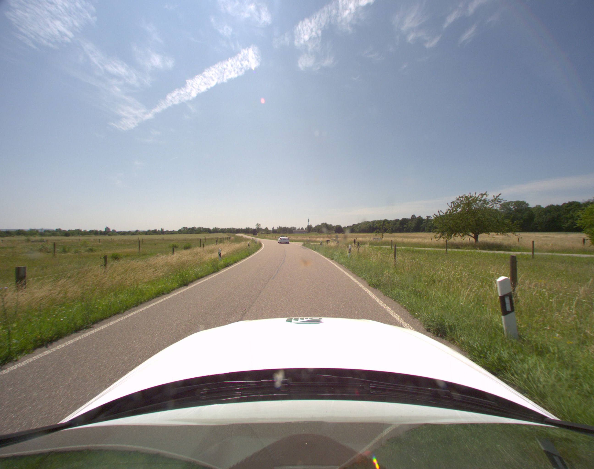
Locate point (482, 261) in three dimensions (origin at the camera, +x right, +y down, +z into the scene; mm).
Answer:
(13969, 2128, 17114)

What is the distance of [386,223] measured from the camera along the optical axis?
123ft

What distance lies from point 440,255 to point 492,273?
12.6m

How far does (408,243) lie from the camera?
3390cm

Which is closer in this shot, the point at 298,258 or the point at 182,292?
the point at 182,292

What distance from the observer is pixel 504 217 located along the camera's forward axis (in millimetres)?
25900

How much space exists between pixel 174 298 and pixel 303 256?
37.8ft

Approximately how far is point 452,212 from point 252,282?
2812 centimetres

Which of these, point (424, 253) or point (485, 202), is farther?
point (485, 202)

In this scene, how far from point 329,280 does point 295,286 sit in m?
1.43

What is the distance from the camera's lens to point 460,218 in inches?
1085

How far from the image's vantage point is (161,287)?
680 centimetres

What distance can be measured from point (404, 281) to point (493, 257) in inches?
740

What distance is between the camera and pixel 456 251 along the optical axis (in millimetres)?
25999

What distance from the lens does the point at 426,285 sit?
19.5 feet

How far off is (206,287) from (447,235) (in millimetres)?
33851

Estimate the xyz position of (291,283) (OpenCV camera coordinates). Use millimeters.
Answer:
(-335, 1656, 7419)

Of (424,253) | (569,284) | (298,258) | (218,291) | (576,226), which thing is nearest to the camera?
(218,291)

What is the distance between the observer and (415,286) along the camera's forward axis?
6.24m

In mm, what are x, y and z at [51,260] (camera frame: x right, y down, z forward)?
(-24871, 2723, 22171)

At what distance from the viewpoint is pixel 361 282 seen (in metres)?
7.21

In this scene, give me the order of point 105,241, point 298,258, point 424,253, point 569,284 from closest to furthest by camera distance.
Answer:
point 569,284
point 298,258
point 424,253
point 105,241

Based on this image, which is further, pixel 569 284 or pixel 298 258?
pixel 298 258
